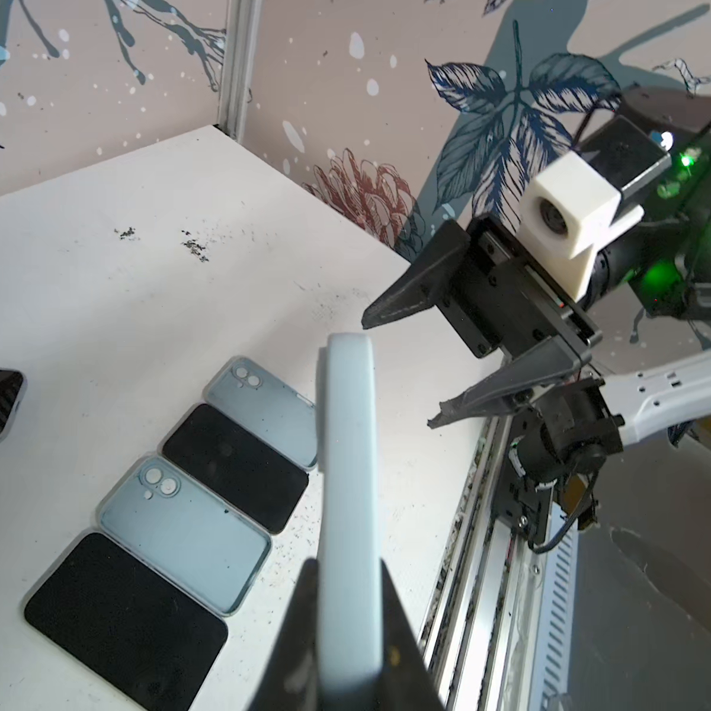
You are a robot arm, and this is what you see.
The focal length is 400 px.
Query: Stitching this image onto the right end of a panorama, would the phone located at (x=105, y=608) sit nearer the stitch line than the far edge?
Result: Yes.
Query: If the goal is to get the pale blue case located at (x=184, y=531) nearer the photo's vertical midline, should I tap its left or right side?
Result: Left.
